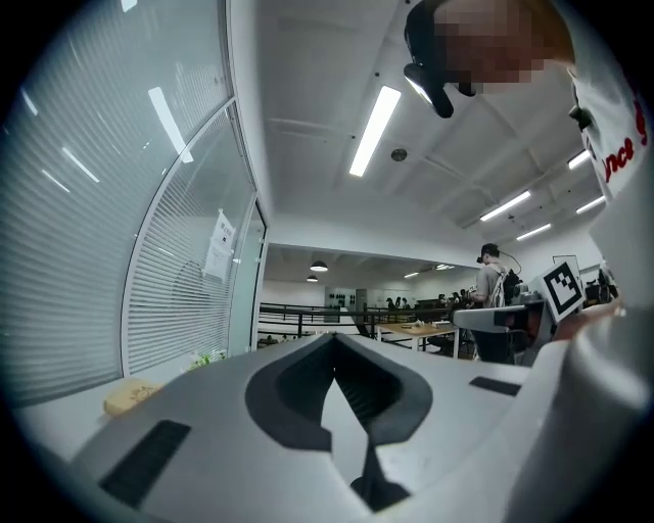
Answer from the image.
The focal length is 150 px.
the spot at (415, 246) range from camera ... 10.9 ft
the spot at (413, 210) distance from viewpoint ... 11.8 ft
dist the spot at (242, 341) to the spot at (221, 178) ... 6.1 ft
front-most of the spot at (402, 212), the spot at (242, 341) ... the spot at (242, 341)
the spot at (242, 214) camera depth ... 4.7 ft
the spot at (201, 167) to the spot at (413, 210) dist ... 13.7 ft
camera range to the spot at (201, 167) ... 2.2 ft
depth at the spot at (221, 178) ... 2.9 ft
